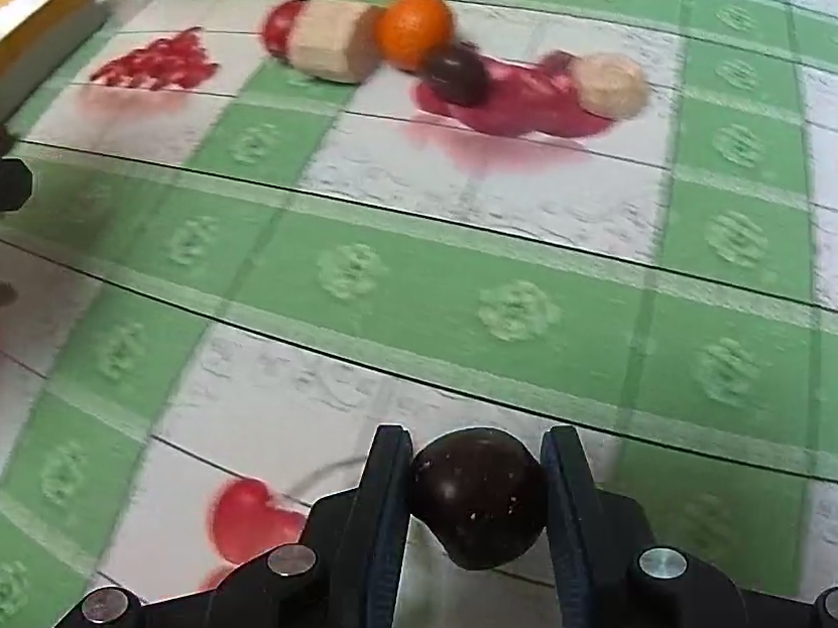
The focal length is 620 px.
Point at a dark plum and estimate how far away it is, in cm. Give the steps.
Location: (477, 496)
Edges: (434, 534), (530, 453)
Size in the image = sqrt((530 - 434)**2 + (534 - 453)**2) = 126 px
Actual size ~ 2.3 cm
Depth = focal length * actual size / size in the image = 620 * 2.3 / 126 = 11.3 cm
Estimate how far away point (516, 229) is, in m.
0.209
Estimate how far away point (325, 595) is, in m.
0.074
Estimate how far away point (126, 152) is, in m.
0.253
